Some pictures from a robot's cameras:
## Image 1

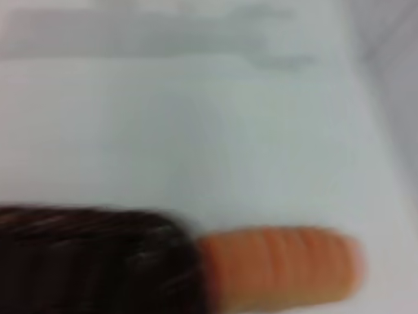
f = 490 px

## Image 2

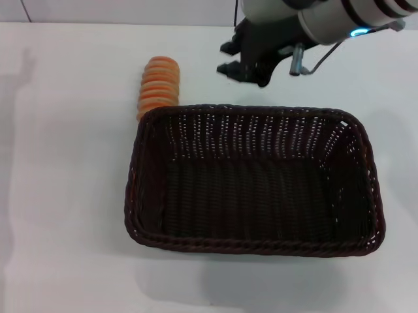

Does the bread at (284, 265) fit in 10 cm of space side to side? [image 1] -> yep
